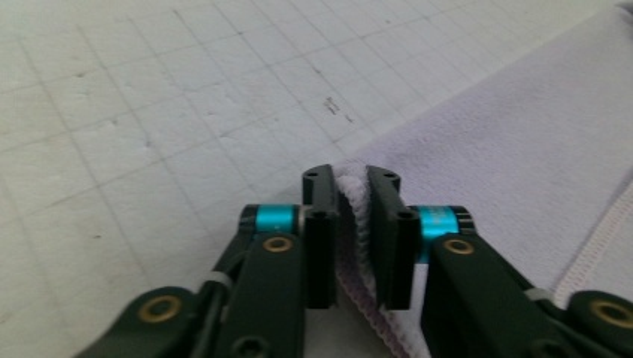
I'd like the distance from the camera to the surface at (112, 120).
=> 11.2 cm
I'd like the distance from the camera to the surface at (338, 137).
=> 13.3 cm
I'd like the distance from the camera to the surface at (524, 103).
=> 18.1 cm
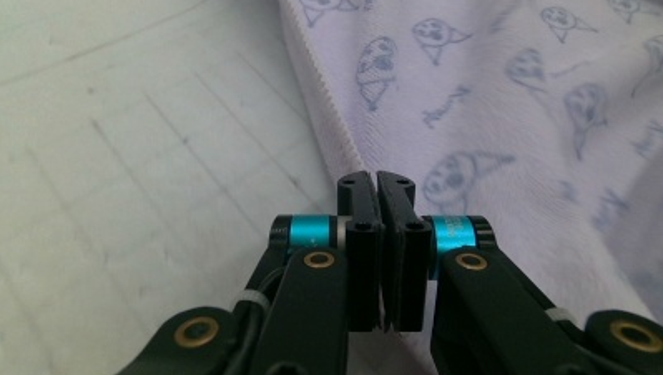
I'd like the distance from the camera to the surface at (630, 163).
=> 14.2 cm
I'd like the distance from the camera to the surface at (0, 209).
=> 10.5 cm
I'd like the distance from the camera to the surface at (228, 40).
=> 15.0 cm
